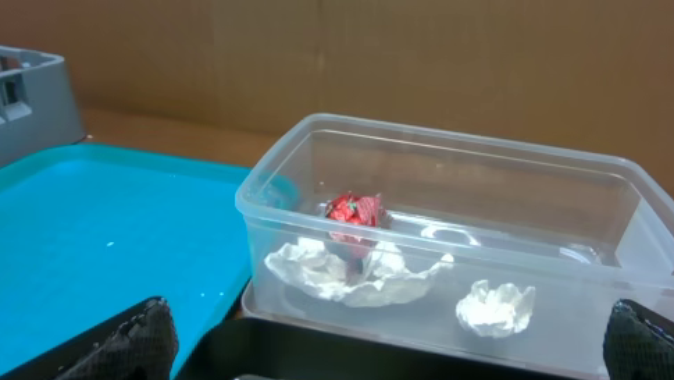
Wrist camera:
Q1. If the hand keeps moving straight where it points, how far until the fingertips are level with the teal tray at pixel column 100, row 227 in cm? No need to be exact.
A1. About 27 centimeters, forward only.

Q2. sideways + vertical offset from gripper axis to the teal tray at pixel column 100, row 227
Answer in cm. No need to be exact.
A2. You'd move 27 centimeters left and 16 centimeters down.

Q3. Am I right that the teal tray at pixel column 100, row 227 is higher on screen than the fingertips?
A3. Yes.

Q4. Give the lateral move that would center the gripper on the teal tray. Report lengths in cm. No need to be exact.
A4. That's 27 centimeters left.

